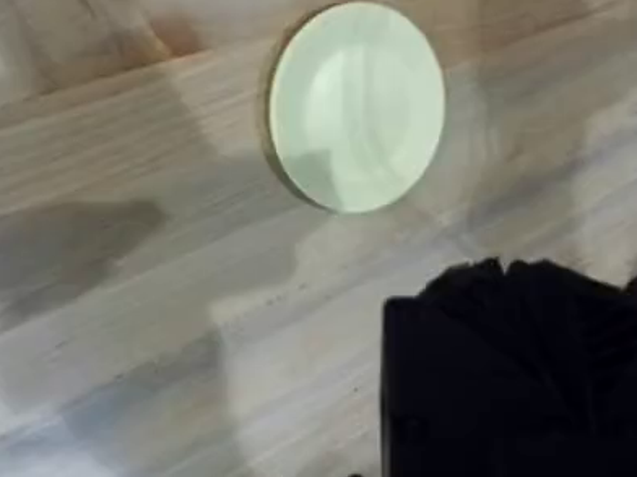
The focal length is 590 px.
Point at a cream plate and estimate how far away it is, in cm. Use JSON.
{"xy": [358, 96], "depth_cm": 33.3}
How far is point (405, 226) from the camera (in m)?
0.376
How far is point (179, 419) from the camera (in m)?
0.318
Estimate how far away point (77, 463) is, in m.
0.292
